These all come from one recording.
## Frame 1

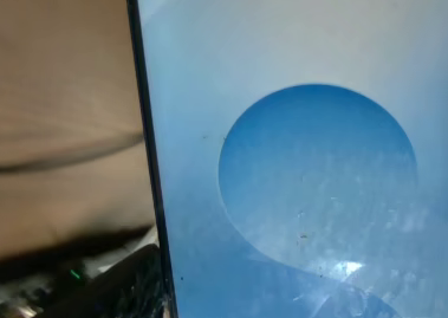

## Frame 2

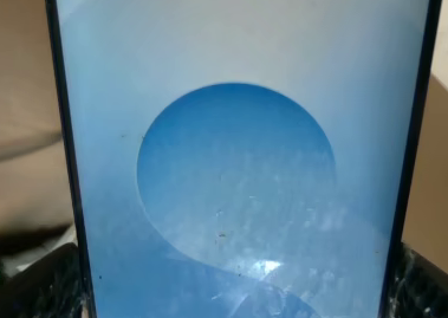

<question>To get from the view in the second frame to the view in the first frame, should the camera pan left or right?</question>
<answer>left</answer>
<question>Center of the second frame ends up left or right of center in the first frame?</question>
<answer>right</answer>
